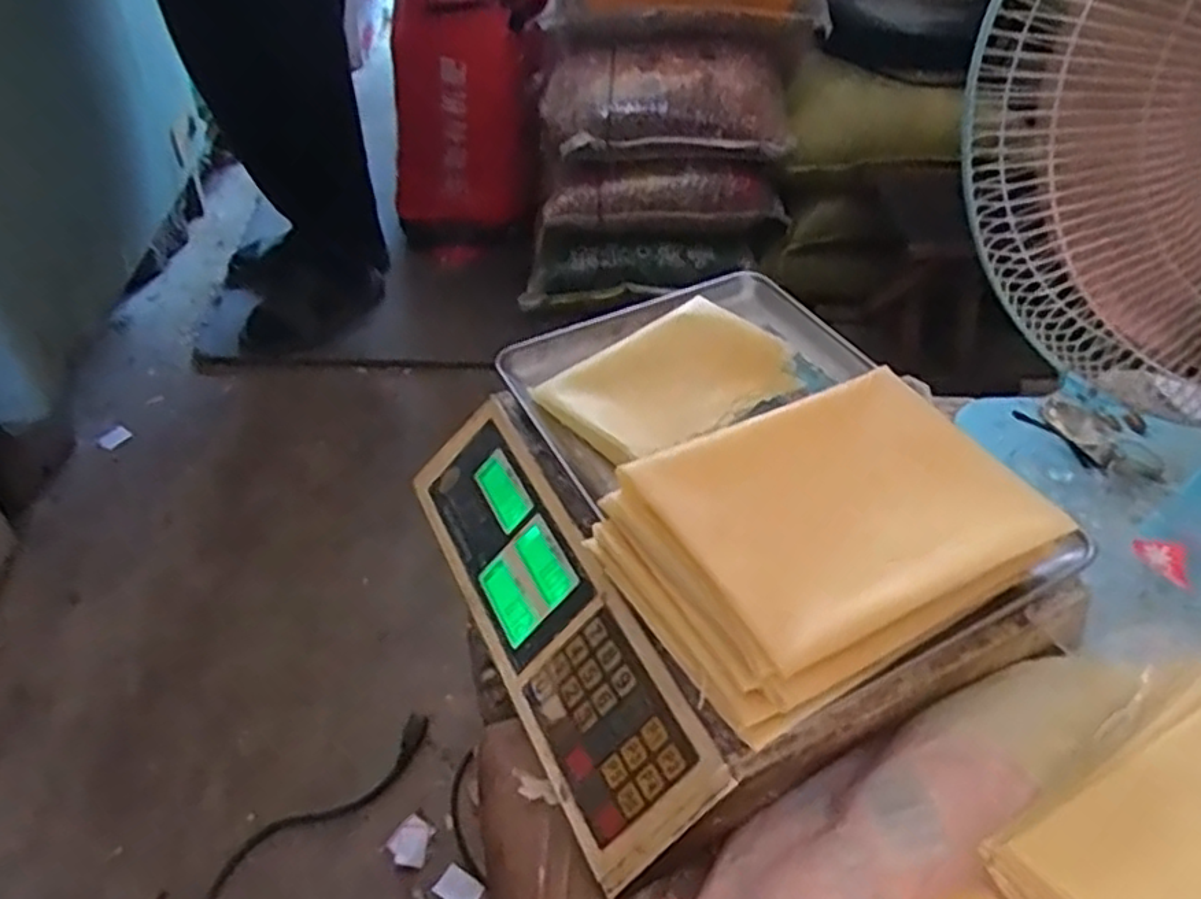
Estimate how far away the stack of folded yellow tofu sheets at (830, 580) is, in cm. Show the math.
Opposite edges: (653, 634), (964, 434)
Physical span ≈ 19.5 cm
Apparent span = √((964 − 653)² + (634 − 434)²) = 370 px
Focal length ≈ 840 px
Depth = focal length × physical span / apparent span = 840 × 19.5 / 370 = 44.3 cm
